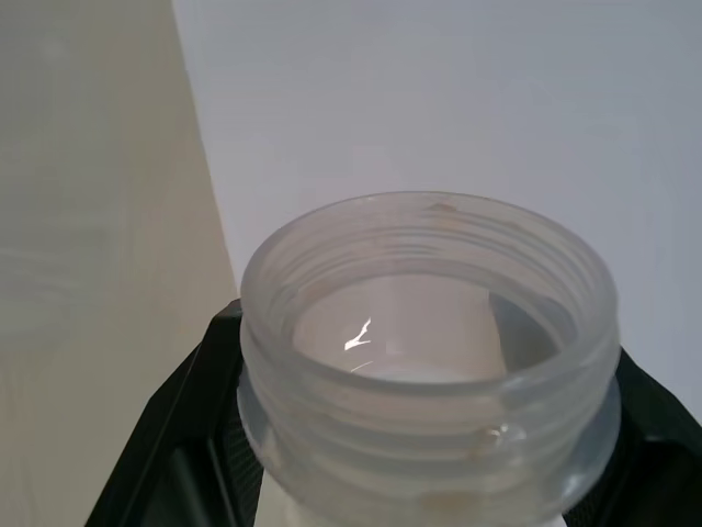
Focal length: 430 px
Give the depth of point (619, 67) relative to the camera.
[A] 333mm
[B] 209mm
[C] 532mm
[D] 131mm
A
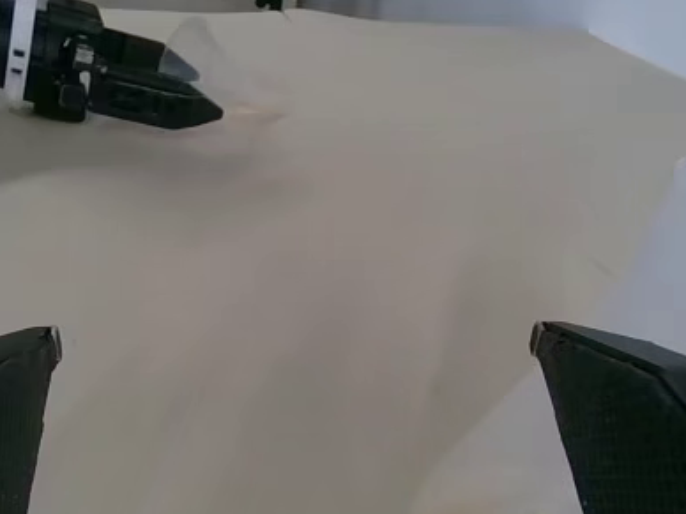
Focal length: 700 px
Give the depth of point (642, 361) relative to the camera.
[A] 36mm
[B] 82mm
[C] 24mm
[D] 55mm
B
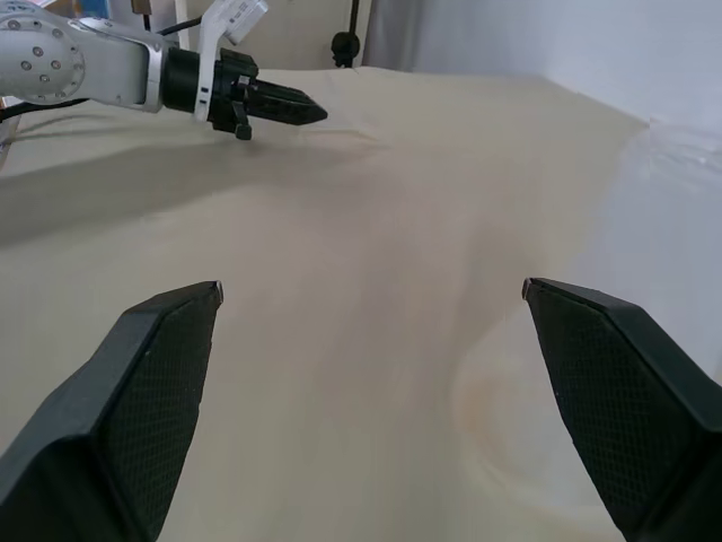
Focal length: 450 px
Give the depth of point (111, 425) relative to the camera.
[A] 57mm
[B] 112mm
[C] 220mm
A
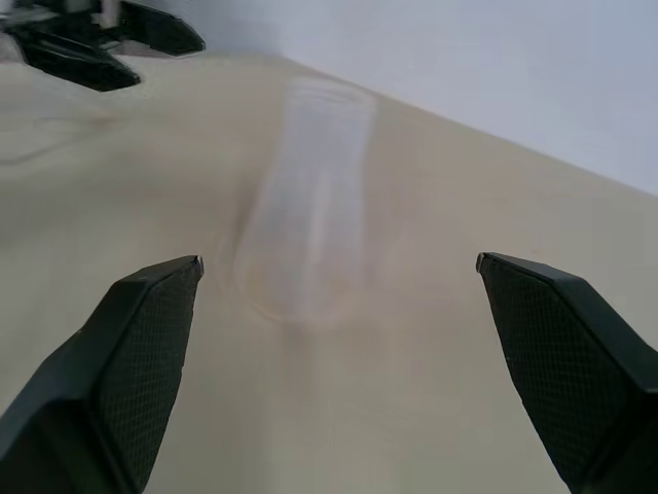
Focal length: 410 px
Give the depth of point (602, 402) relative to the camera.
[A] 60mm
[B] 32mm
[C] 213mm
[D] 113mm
A
